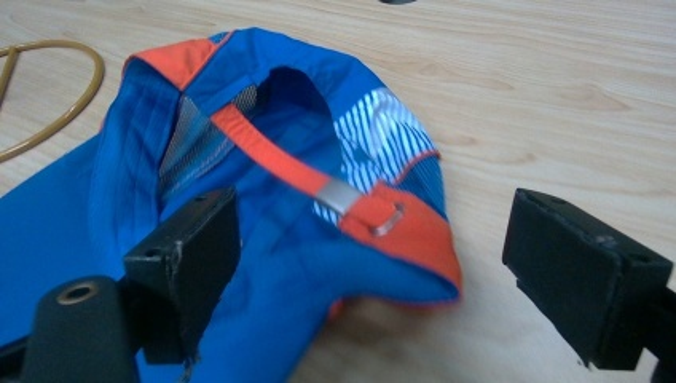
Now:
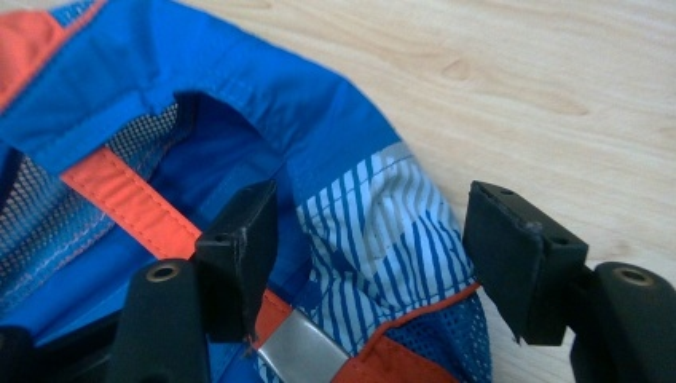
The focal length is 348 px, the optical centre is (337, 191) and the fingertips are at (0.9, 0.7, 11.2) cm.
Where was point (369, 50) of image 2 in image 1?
[372, 62]
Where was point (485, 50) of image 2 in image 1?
[447, 57]
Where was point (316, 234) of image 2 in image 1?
[344, 138]
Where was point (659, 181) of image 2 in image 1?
[556, 122]
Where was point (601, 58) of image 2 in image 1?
[524, 57]
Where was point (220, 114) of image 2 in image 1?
[284, 97]
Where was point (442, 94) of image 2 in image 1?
[419, 84]
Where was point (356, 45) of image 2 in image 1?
[364, 60]
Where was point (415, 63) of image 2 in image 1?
[402, 67]
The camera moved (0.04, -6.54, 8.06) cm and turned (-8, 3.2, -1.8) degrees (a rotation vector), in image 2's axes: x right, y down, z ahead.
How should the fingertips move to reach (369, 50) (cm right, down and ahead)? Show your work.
In image 1: (372, 62)
Lens distortion: small
Without the rotation = (372, 62) rotated by (8, -3.2, 1.8) degrees = (359, 5)
Disparity in y = 5 − 50 = -45 px
Pixels from centre = 5 − 191 = -186 px
Depth = (focal length × move down − pixels from centre × move ahead) / disparity = (348 × (-6.54) − (-186) × 8.06) / (-45) = (-2275.92 − (-1499.16)) / (-45) = -776.76 / (-45) = 17.3 cm
Right of the camera = (x − centre x) × depth / focal length = (369 − 337) × 17.3 / 348 = 1.6 cm
Down from the camera = (y − centre y) × depth / focal length = (50 − 191) × 17.3 / 348 = -7.0 cm
From the fingertips = (right, down, depth) − fingertips = (1.6, -7.0, 17.3) − (0.9, 0.7, 11.2) = (0.7, -7.7, 6.1) cm
If I closed now, would that point be between the fingertips? no
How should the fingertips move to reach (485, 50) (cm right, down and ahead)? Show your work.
In image 1: (447, 57)
Lens distortion: small
Without the rotation = (447, 57) rotated by (8, -3.2, 1.8) degrees = (438, 4)
Disparity in x = 438 − 485 = -47 px
Pixels from centre = 438 − 337 = 101 px
Depth = (focal length × move right − pixels from centre × move ahead) / disparity = (348 × 0.04 − 101 × 8.06) / (-47) = (13.92 − 814.06) / (-47) = -800.14 / (-47) = 17.0 cm
Right of the camera = (x − centre x) × depth / focal length = (485 − 337) × 17.0 / 348 = 7.2 cm
Down from the camera = (y − centre y) × depth / focal length = (50 − 191) × 17.0 / 348 = -6.9 cm
From the fingertips = (right, down, depth) − fingertips = (7.2, -6.9, 17.0) − (0.9, 0.7, 11.2) = (6.3, -7.6, 5.8) cm
If I closed now, would that point be between the fingertips? no
